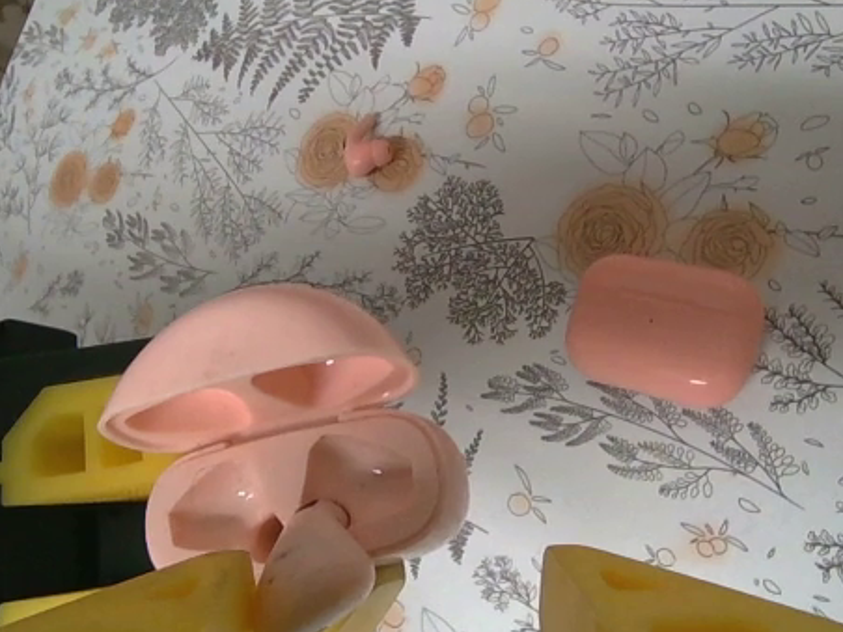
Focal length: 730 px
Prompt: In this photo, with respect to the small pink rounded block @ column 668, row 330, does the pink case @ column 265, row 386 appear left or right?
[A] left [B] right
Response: A

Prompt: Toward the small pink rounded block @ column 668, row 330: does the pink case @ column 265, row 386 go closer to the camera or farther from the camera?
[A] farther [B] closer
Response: A

